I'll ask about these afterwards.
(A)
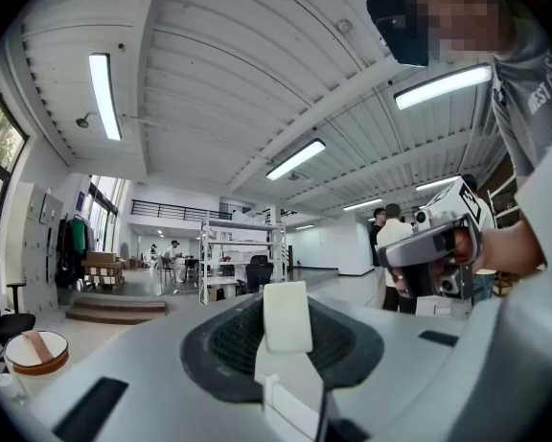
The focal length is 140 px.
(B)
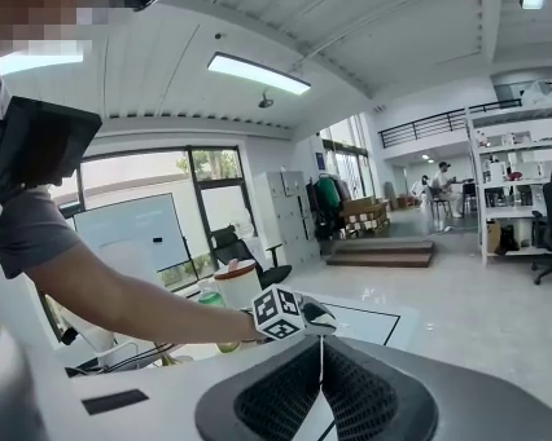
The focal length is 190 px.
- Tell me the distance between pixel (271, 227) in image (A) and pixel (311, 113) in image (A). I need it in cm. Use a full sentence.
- The Euclidean distance from pixel (271, 227) in image (A) to pixel (311, 113) in image (A) measures 260 cm.
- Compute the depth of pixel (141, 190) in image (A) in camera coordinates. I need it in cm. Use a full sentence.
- Looking through the camera, pixel (141, 190) in image (A) is about 477 cm away.
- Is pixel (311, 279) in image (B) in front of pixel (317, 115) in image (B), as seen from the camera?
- yes
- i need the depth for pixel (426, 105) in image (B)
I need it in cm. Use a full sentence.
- From where the picture was taken, pixel (426, 105) in image (B) is about 533 cm away.
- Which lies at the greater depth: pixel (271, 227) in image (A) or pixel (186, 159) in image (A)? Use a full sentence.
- Out of pixel (271, 227) in image (A) and pixel (186, 159) in image (A), the one further from the camera is pixel (271, 227) in image (A).
